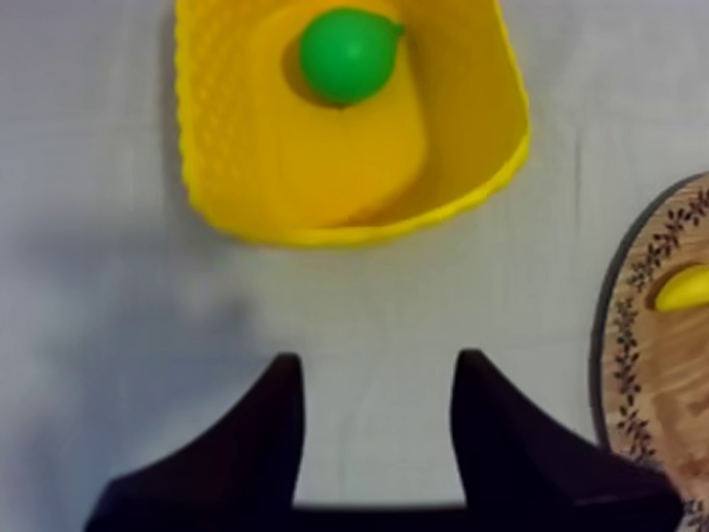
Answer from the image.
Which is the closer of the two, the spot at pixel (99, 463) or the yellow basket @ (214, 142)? The yellow basket @ (214, 142)
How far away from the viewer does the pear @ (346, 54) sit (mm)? About 336 millimetres
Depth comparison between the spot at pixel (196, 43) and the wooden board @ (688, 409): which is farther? The wooden board @ (688, 409)
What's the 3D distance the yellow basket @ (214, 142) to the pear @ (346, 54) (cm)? About 10.2 centimetres
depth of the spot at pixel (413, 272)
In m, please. About 0.395 metres
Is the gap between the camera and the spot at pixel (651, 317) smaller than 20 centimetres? Nope
